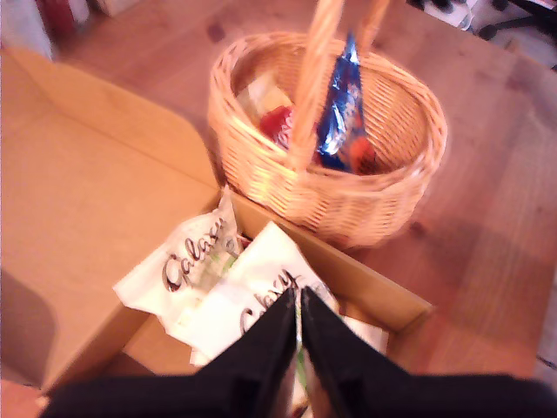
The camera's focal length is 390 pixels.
1. How far into the scene is the red bag near [277, 124], counting from the camera in metres?
~0.373 metres.
2. Distance, the point at [456, 117] to the red bag near [277, 124] in metres?
~0.298 metres.
3. What distance separates the point at [305, 117] from the camera in metres?
~0.256 metres.
